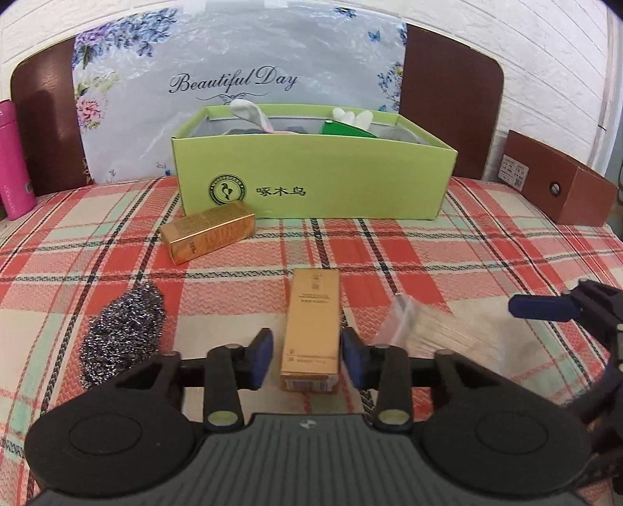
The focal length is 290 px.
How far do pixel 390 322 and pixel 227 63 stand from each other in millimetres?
364

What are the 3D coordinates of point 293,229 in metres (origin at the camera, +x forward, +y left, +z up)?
(0.277, 0.013, 0.032)

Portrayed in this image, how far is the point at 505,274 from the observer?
25.5 cm

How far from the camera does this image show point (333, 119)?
37.0 centimetres

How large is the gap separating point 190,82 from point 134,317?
33.1cm

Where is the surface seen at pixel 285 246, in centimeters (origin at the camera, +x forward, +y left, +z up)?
(25.5, 1.9, 1.5)

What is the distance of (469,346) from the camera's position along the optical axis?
176 millimetres

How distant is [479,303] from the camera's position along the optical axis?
0.720 feet

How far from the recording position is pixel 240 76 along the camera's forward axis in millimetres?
321

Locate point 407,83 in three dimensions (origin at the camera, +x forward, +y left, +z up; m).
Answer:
(0.356, -0.152, 0.272)

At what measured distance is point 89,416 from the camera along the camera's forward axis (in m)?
0.048

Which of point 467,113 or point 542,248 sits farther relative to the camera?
point 467,113

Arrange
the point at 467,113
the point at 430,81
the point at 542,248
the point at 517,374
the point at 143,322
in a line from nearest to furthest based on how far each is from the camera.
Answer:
the point at 143,322 → the point at 517,374 → the point at 542,248 → the point at 430,81 → the point at 467,113

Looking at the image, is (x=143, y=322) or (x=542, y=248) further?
(x=542, y=248)

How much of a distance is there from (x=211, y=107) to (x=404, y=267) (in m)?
0.319

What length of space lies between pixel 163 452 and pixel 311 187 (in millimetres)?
255

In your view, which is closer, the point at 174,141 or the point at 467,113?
the point at 174,141

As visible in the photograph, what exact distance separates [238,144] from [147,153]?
0.752 ft

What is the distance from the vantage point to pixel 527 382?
0.155m

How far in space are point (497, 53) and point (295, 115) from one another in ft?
1.347

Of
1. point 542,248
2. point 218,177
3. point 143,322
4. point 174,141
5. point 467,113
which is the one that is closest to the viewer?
point 143,322

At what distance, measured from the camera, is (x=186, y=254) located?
0.741 ft

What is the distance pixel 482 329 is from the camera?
0.196 m
